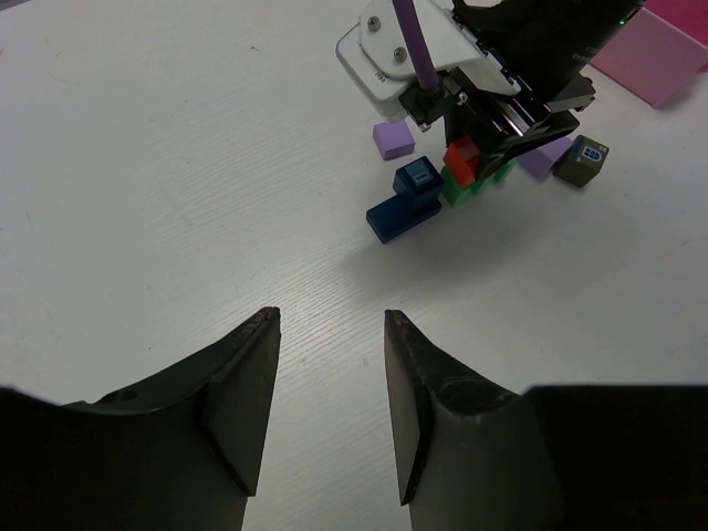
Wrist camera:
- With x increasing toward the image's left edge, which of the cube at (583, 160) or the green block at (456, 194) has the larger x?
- The green block.
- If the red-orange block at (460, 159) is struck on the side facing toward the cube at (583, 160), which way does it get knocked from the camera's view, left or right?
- Left.
